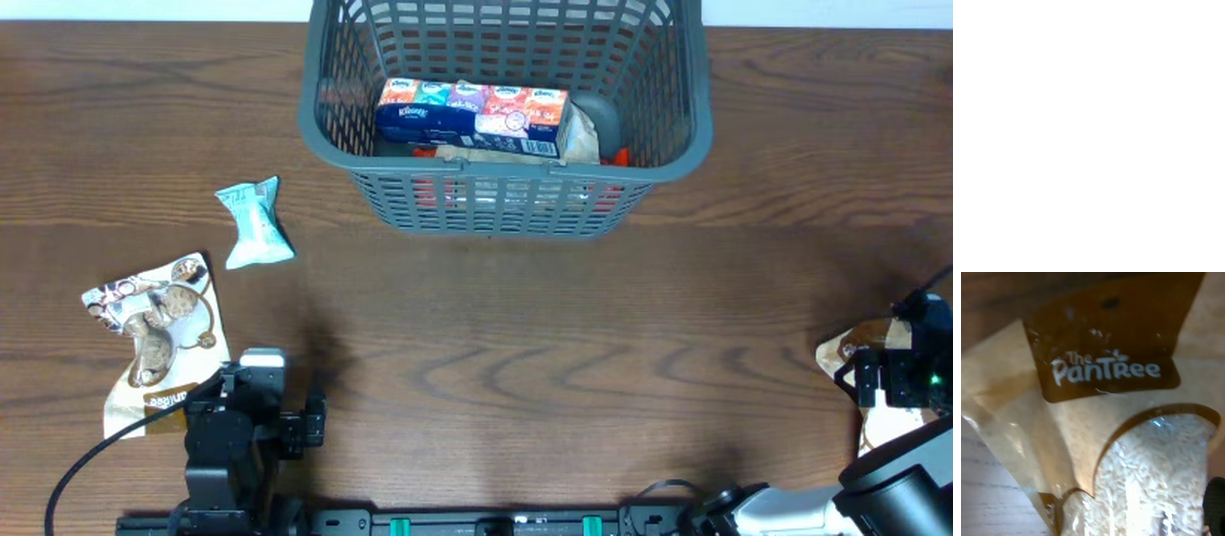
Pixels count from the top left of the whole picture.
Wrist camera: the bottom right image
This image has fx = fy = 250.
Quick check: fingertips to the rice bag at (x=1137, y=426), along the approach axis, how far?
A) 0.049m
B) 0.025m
B) 0.025m
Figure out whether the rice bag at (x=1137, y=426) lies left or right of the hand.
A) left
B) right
B) right
